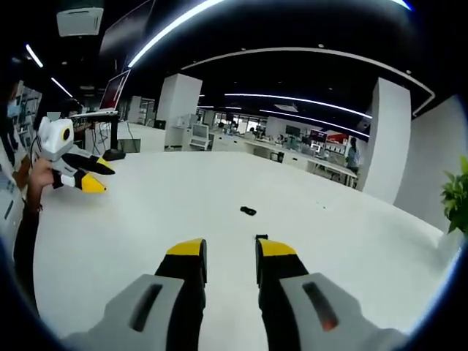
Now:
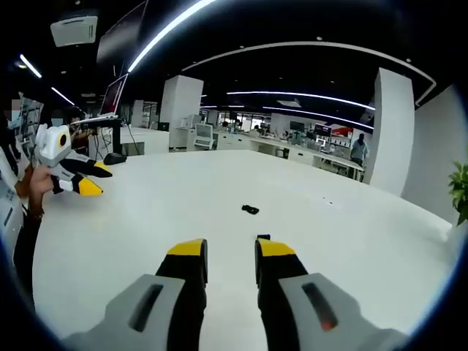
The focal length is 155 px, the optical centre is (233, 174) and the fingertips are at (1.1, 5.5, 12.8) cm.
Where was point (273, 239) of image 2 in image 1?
[272, 239]
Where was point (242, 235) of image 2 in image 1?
[240, 236]
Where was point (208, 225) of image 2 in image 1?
[205, 225]
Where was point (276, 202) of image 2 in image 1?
[272, 204]
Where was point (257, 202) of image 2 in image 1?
[254, 203]
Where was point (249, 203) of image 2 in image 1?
[247, 205]
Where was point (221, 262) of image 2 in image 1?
[220, 263]
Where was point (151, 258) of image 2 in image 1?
[148, 258]
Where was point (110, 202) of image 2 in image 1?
[108, 200]
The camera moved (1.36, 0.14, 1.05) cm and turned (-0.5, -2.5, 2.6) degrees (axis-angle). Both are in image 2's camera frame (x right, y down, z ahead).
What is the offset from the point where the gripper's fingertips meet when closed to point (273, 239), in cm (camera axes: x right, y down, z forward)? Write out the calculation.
Match in image 1: (272, 239)
Lens distortion: small
Without the rotation = (272, 239) rotated by (0.5, 2.5, -2.6) degrees = (282, 236)
Disparity in x = 282 - 273 = 9 px, too small to triangulate
Depth: about 21.2 cm
Right of the camera: about 6.0 cm
Down from the camera: about 9.7 cm
From the fingertips = (right, down, depth) - fingertips = (6.0, 9.7, 21.2) - (1.1, 5.5, 12.8) = (4.9, 4.2, 8.4) cm
If I closed now, would that point be between the fingertips? no
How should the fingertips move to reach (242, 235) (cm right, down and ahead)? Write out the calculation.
Match in image 1: (240, 236)
Lens distortion: small
Without the rotation = (240, 236) rotated by (0.5, 2.5, -2.6) degrees = (250, 234)
Disparity in x = 250 - 242 = 8 px, too small to triangulate
Depth: about 21.6 cm
Right of the camera: about 1.3 cm
Down from the camera: about 9.0 cm
From the fingertips = (right, down, depth) - fingertips = (1.3, 9.0, 21.6) - (1.1, 5.5, 12.8) = (0.2, 3.5, 8.8) cm
If I closed now, would that point be between the fingertips? no
